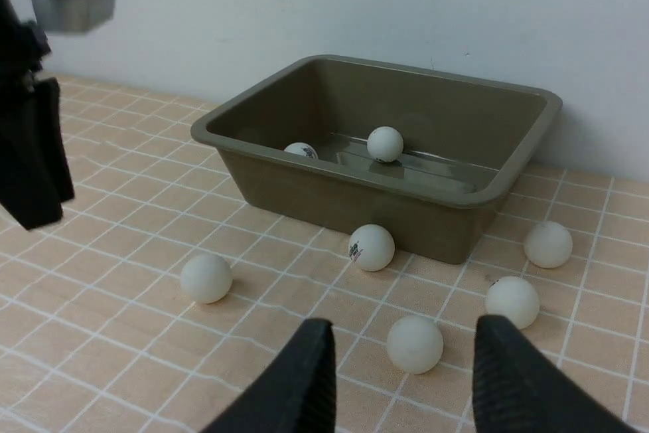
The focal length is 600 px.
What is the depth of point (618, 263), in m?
0.528
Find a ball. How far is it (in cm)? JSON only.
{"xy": [414, 339], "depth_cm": 41.4}
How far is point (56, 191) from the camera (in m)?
0.361
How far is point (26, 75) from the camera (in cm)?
32.5
